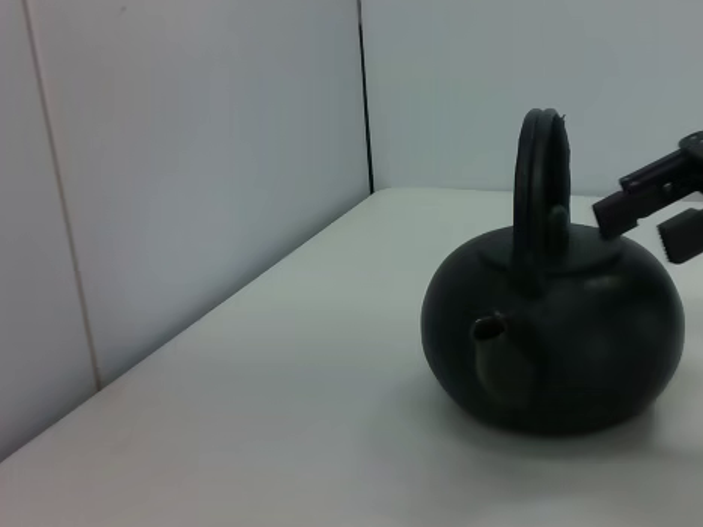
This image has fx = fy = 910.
Quick one: how much further out is the surface at (250, 316) than the surface at (53, 207) (m)? A rough figure will do. Just the number.

0.12

Identify the one closer to the camera: the surface at (423, 247) or the surface at (322, 428).

surface at (322, 428)

Compute the depth of the surface at (520, 479) in camera coordinates. I need it in m. A rough figure will do. Just the number.

0.44

what is distance of the surface at (27, 48) to the camera
I need it in m. A rough figure will do. Just the number.

0.49

How far from the surface at (536, 324) is the surface at (520, 479) (m)? A rough figure will do. Just the number.

0.07

